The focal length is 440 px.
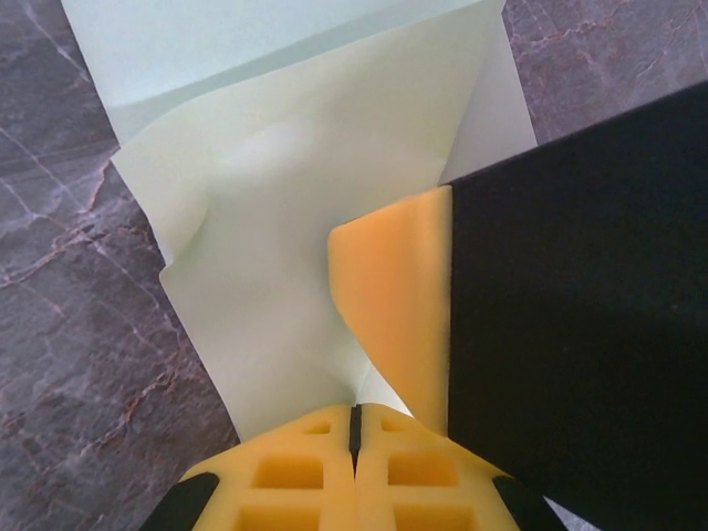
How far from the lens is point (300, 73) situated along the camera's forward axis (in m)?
0.089

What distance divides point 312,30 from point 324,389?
0.076 m

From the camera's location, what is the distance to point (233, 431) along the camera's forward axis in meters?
0.086

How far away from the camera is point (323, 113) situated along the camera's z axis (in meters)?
0.090

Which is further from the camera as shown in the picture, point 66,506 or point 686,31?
point 686,31

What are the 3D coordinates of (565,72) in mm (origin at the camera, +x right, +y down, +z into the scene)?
(59, -53, 117)

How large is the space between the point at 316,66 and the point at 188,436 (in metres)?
0.078

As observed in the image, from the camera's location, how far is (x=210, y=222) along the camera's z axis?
8.2cm

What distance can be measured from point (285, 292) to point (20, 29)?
0.208 feet

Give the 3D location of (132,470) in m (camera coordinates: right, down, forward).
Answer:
(-0.040, 0.037, 0.079)

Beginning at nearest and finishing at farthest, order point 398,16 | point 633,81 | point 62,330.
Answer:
point 62,330
point 398,16
point 633,81

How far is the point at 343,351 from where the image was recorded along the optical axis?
0.308ft

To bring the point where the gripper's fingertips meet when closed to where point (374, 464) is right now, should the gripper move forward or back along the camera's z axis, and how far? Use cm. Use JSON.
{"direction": "back", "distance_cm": 2.7}

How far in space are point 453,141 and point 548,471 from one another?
75 mm

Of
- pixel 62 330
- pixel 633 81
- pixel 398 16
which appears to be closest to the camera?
pixel 62 330

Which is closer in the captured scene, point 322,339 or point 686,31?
point 322,339

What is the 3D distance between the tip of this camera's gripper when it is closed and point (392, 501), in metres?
0.037

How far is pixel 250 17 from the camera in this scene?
0.281 ft

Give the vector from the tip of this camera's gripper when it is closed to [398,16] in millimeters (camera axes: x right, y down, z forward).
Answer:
(10, -91, 4)

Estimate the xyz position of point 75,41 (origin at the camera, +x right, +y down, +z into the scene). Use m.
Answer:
(-0.047, -0.039, 0.075)

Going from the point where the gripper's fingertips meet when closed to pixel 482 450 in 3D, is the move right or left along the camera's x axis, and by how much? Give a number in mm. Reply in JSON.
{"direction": "right", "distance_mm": 17}

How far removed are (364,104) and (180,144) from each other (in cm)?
3.9

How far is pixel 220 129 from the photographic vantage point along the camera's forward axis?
0.271 feet

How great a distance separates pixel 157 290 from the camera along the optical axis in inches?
3.16

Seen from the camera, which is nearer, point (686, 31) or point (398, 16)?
point (398, 16)

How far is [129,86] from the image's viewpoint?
0.255ft
